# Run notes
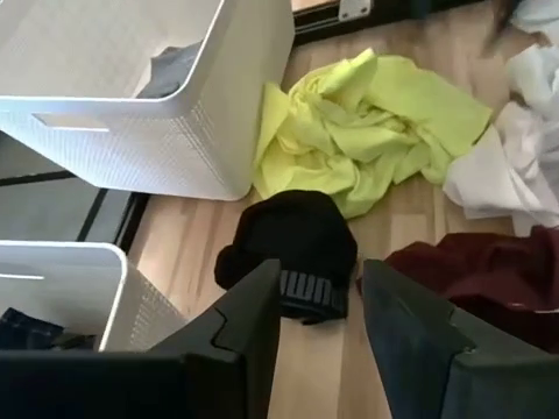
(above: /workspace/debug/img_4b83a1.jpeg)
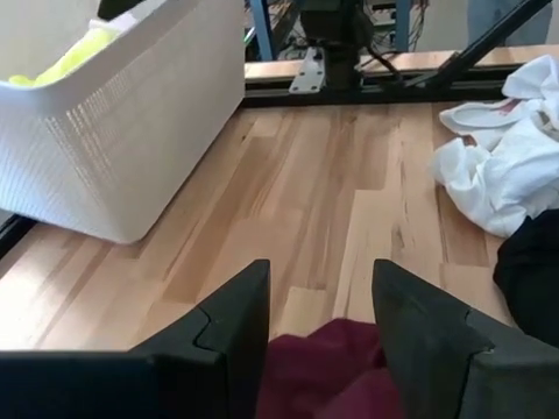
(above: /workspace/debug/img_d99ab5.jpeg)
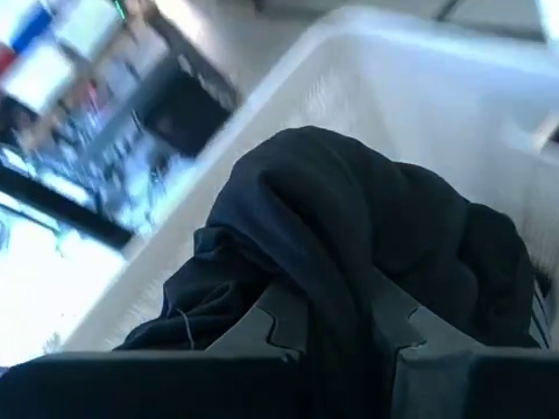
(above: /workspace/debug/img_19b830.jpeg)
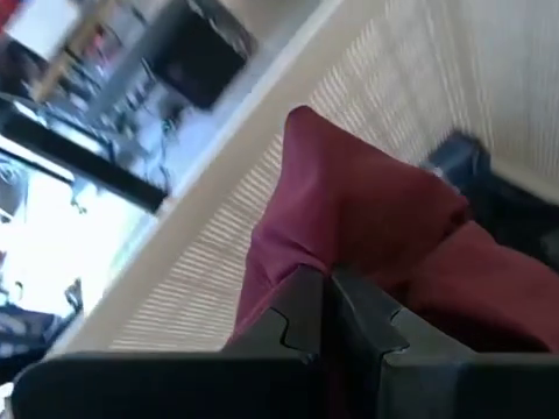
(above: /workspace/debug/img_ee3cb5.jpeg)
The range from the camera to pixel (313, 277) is 0.090 metres.
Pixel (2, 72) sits 2.162 metres from the camera.
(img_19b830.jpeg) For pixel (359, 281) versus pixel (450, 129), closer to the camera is pixel (359, 281).
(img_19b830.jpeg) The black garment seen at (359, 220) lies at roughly 0.092 metres from the camera.
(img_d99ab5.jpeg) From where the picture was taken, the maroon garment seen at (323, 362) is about 0.271 metres away.
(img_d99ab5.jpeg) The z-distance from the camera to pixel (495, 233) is 0.349 metres.
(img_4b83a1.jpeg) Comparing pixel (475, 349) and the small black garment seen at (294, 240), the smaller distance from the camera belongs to pixel (475, 349).
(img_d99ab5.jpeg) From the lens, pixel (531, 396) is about 0.046 metres away.
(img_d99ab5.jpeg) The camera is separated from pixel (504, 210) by 0.341 metres.
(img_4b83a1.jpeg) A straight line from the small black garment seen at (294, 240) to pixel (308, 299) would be 0.059 metres long.
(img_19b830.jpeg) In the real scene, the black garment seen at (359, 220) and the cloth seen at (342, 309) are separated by 0.023 metres, point to point.
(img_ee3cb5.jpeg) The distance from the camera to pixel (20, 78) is 2.210 metres.
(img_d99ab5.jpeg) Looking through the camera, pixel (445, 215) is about 0.388 metres away.
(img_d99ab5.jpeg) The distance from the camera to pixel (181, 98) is 0.432 metres.
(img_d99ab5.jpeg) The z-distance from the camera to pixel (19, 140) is 0.323 metres.
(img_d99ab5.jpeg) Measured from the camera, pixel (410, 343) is 0.079 metres away.
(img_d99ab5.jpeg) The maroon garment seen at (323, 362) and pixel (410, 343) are 0.209 metres apart.
